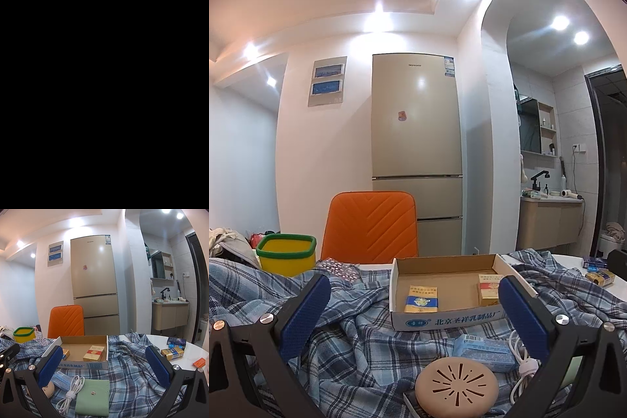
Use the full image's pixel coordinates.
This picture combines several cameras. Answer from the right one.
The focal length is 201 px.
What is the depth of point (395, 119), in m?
1.02
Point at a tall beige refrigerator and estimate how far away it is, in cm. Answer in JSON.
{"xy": [416, 147], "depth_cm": 106.7}
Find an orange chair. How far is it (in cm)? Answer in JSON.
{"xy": [371, 225], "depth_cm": 70.9}
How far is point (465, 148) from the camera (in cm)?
161.7
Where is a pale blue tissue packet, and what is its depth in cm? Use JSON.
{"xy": [482, 354], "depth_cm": 18.3}
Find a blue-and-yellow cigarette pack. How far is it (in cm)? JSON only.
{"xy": [421, 299], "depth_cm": 31.4}
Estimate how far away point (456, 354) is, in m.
0.19
